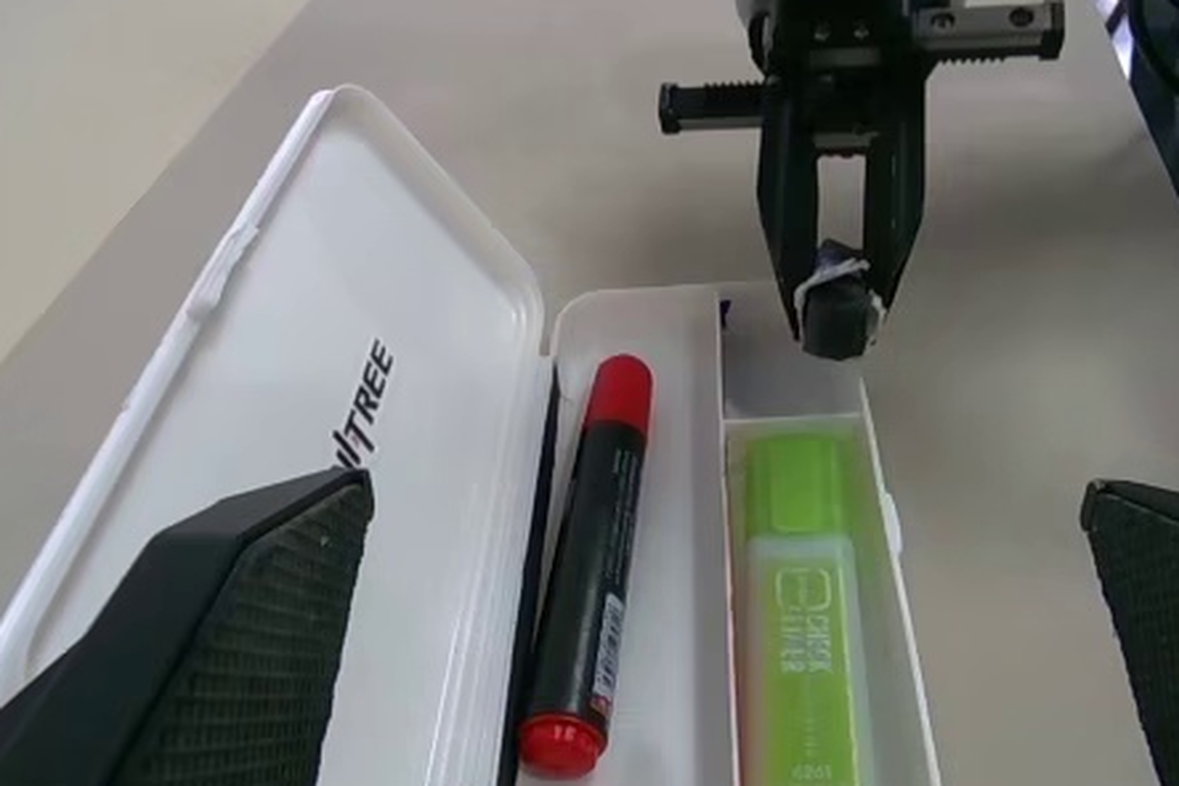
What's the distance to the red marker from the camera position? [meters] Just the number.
0.207

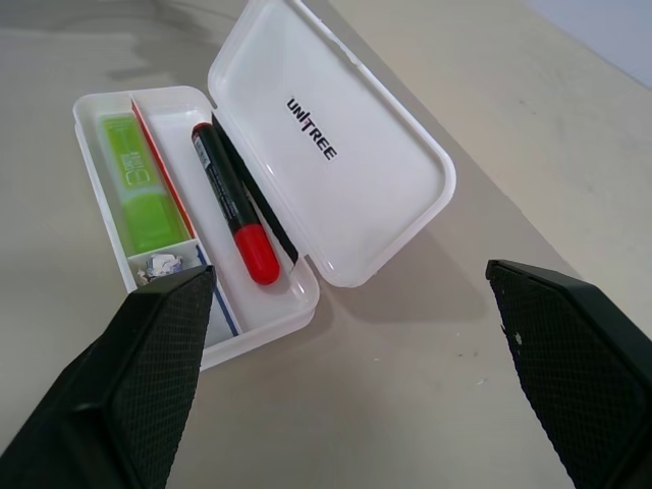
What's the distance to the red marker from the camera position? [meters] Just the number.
0.225

